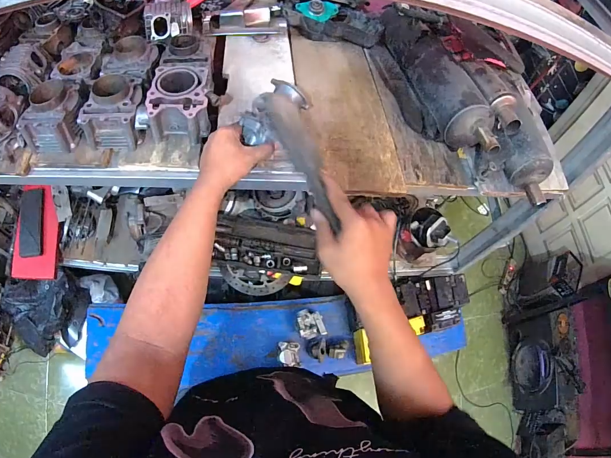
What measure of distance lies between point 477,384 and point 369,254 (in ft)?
4.97

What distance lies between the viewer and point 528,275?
1.66 meters

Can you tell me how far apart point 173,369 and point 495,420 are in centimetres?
169.1

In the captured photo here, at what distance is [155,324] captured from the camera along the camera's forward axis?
1.179ft

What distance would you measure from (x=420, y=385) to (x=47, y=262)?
1.06 m

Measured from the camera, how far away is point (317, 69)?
0.69 m

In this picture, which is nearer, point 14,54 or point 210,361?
point 14,54

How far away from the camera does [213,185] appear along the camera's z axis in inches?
18.36

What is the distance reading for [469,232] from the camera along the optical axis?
1751mm

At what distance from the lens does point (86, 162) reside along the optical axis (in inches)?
19.45

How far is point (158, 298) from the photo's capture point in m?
0.37

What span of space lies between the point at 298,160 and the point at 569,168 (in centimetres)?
73.4

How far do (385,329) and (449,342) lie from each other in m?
0.83

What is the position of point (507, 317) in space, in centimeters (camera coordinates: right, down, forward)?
(105.9, 46.8, 156.3)

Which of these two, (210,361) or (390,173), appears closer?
(390,173)

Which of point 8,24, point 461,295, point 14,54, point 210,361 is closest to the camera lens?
point 14,54

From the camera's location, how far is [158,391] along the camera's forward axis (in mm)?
311

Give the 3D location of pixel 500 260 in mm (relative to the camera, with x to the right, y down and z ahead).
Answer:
(1098, 190, 1745)

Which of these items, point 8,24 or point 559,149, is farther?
point 559,149

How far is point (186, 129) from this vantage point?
52.6 centimetres

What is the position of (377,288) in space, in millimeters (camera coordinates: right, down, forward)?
(86, 70, 406)

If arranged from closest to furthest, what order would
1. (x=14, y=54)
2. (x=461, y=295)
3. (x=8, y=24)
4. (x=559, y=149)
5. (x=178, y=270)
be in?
(x=178, y=270)
(x=14, y=54)
(x=8, y=24)
(x=461, y=295)
(x=559, y=149)

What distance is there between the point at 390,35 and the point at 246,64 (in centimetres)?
33.0
